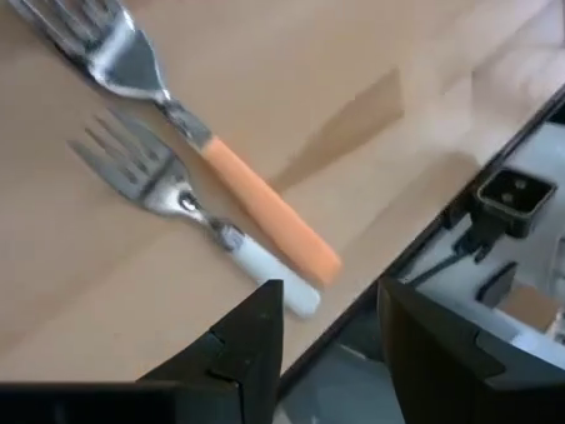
If you stood where the camera is, facing the same way, which way, left or right, would you turn your head to look straight at the white-handled fork seen at <176, 205>? Left
If only the orange-handled fork seen at <208, 143> can be moved, which way, right or left, should it go in the camera image to line up with the gripper? Right
Where would you grab the white-handled fork seen at <176, 205>, its left or right side, to pull it in toward the middle of the image? Right
